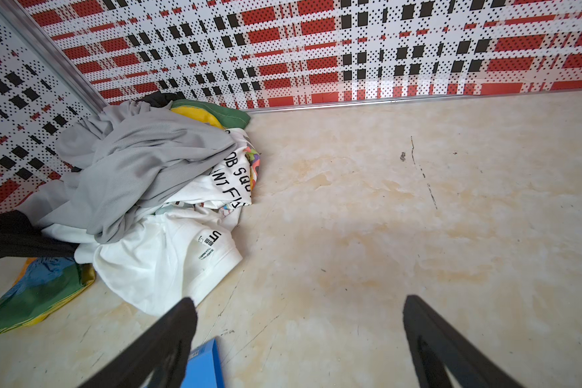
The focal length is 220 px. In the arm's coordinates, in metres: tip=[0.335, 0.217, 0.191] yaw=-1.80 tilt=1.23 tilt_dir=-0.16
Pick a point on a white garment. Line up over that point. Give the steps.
White garment: at (160, 262)
Going straight down, the gripper lands at: (332, 366)
Offset right in the image ~ -0.219 m
Offset up in the image ~ 0.106 m
Image right, in the arm's axes = (cos(yaw), sin(yaw)) = (cos(-1.80), sin(-1.80)) = (-0.227, -0.974)
Image up, in the arm's axes = (-sin(yaw), cos(yaw)) = (0.974, -0.227)
Move = offset right * image right + offset up * image up = -0.219 * (-0.227, -0.974) + 0.106 * (0.974, -0.227) = (0.153, 0.189) m
Goal = tip + move = (0.335, 0.217) + (0.153, 0.189) = (0.488, 0.406) m
Length of the move = sqrt(0.153**2 + 0.189**2) = 0.243 m
Lined up before moving (within 0.02 m)? 0.243 >= 0.02, so no
